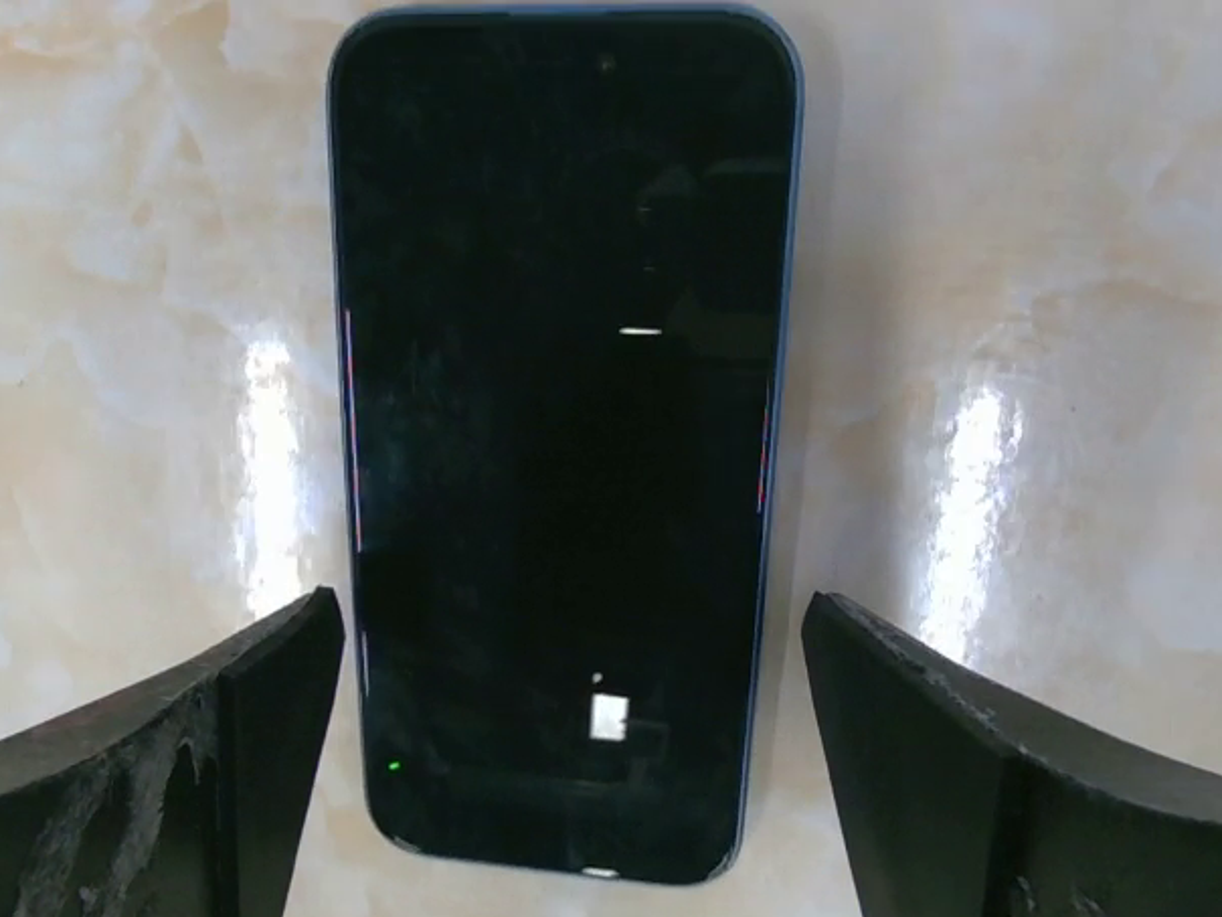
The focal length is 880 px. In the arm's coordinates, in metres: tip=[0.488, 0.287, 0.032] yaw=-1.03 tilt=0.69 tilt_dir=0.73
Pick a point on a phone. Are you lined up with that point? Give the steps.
Phone: pixel (567, 140)
Spot straight below the gripper: (572, 612)
Offset right in the image ≈ 0.001 m
Offset up in the image ≈ 0.075 m
Image right, in the arm's axes = (cos(yaw), sin(yaw)) = (cos(-1.03), sin(-1.03)) = (0.515, -0.857)
Image up, in the arm's axes = (-sin(yaw), cos(yaw)) = (0.857, 0.515)
Move = offset right × image right + offset up × image up = 0.001 × (0.515, -0.857) + 0.075 × (0.857, 0.515) = (0.065, 0.038) m
Goal = tip + move = (0.488, 0.287) + (0.065, 0.038) = (0.553, 0.325) m
Length of the move = √(0.065² + 0.038²) = 0.075 m
Lined up (within 0.02 m)? 0.075 ≥ 0.02, so no
